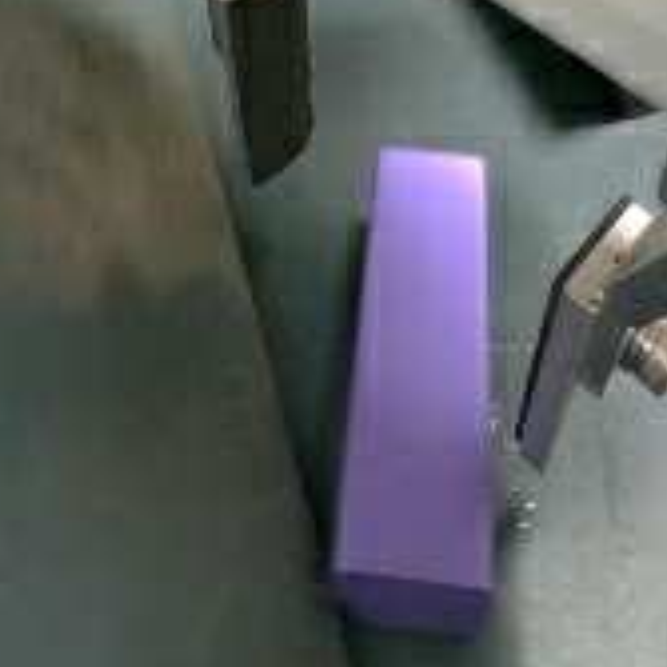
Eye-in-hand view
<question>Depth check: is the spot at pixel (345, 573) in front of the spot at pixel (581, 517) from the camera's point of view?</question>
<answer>Yes</answer>
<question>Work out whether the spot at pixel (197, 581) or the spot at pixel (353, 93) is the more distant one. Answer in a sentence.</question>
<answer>I'd go with the spot at pixel (353, 93).</answer>
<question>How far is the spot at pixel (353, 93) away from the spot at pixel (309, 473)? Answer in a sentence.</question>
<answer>The distance is about 0.121 m.</answer>
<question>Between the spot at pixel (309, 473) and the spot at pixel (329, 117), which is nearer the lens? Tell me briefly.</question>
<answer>Closer: the spot at pixel (309, 473)</answer>
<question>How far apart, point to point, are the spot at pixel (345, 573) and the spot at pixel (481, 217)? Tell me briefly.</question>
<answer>Around 0.082 m.</answer>
